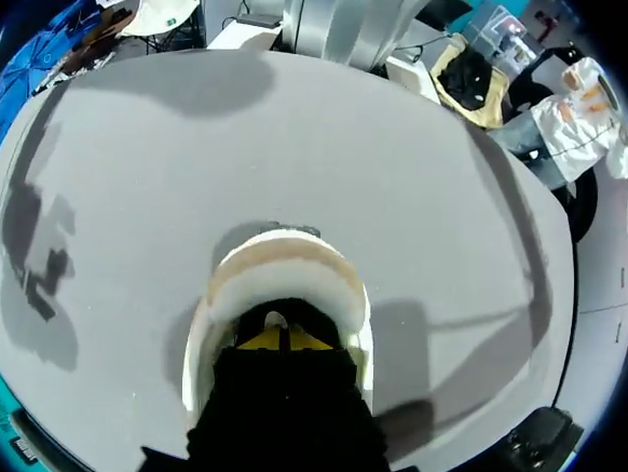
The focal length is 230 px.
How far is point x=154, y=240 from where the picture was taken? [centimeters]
Roughly 15.3 centimeters.
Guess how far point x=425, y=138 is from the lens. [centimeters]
Roughly 24.1 centimeters.
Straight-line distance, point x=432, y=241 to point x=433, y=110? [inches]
Roughly 8.1 inches.
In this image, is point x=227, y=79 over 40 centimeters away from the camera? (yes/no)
No.
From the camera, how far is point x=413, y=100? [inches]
Roughly 10.2 inches.
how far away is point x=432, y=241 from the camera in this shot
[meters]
Roughly 0.204 meters.
